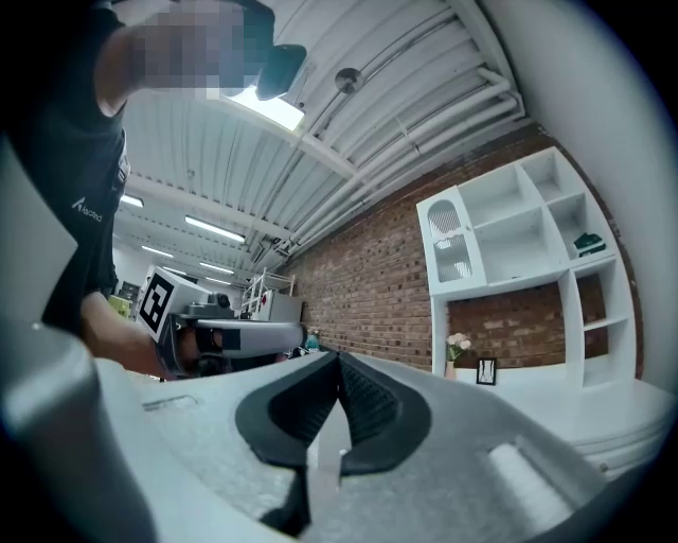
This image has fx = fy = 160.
(1) Which is further into the scene, point (429, 258) or point (277, 252)?
[a] point (277, 252) [b] point (429, 258)
Solution: [a] point (277, 252)
(2) How far back from the lens is point (396, 327)?
[a] 0.67 metres [b] 1.31 metres
Solution: [b] 1.31 metres
(3) Estimate how far point (429, 258) lies from point (279, 173) in the physical scene.
[a] 2.27 metres [b] 1.05 metres
Solution: [a] 2.27 metres
(4) What's the camera's distance to point (279, 173)?
[a] 3.42 metres [b] 1.23 metres [c] 2.05 metres
Solution: [c] 2.05 metres
